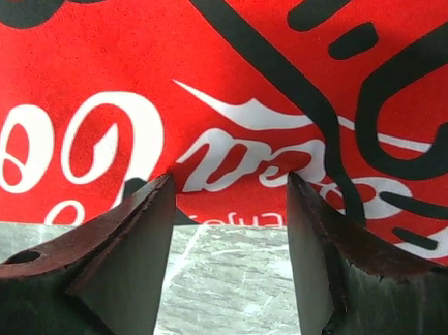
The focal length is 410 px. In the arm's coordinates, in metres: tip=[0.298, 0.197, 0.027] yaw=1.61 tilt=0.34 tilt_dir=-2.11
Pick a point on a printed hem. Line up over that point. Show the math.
Printed hem: pixel (235, 215)
Going straight down, the gripper lands at: (228, 182)
Gap right in the image ≈ 0.005 m
Gap up in the image ≈ -0.010 m
Image right, in the arm's axes = (cos(yaw), sin(yaw)) = (cos(1.61), sin(1.61)) = (-0.039, 0.999)
Image up, in the arm's axes = (-sin(yaw), cos(yaw)) = (-0.999, -0.039)
Move = gap right × image right + gap up × image up = 0.005 × (-0.039, 0.999) + (-0.010) × (-0.999, -0.039) = (0.010, 0.005) m
Target = tip + move = (0.298, 0.197) + (0.010, 0.005) = (0.308, 0.202) m
Distance to move = √(0.010² + 0.005²) = 0.011 m
Lined up before the move (within 0.02 m)? 0.011 < 0.02, so yes
